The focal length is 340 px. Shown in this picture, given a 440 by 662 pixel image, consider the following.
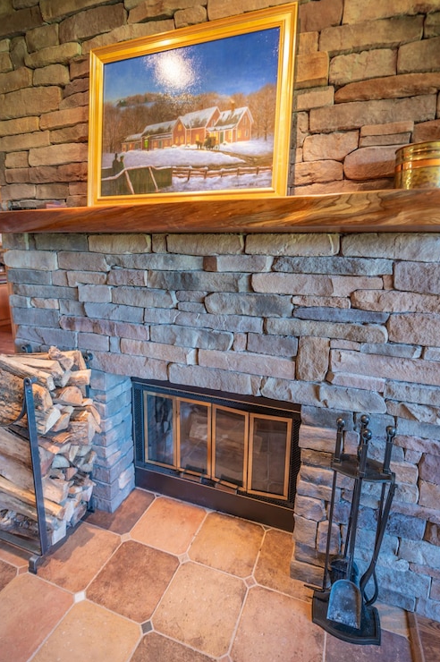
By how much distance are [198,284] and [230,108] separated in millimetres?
664

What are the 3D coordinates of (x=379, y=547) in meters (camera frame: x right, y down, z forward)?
(0.55, 0.74, 1.23)

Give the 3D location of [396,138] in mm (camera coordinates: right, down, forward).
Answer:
(575, -631, 1063)

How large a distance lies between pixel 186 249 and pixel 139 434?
1.12 metres

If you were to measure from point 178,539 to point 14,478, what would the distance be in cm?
80

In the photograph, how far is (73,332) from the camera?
1686mm

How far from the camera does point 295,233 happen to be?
1.18m

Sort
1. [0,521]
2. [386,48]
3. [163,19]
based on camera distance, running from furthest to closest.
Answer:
[0,521], [163,19], [386,48]

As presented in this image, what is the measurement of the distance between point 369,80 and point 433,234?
21.4 inches

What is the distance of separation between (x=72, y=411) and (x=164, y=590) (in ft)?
2.75

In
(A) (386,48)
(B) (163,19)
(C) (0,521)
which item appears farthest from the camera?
(C) (0,521)

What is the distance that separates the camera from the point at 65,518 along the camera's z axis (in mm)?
1591

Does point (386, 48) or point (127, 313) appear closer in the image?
point (386, 48)

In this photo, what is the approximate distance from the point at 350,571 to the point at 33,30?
264 cm

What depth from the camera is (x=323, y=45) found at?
42.5 inches

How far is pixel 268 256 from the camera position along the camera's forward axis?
123 cm

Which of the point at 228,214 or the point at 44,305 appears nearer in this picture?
the point at 228,214

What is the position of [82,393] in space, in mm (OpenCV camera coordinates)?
(-662, 292, 1663)

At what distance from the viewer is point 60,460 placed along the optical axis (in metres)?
1.58

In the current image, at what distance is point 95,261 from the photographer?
1.51 metres

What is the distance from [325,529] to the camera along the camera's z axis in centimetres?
144

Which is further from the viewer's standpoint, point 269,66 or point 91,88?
point 91,88

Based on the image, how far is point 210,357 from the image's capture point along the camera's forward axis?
1443 millimetres
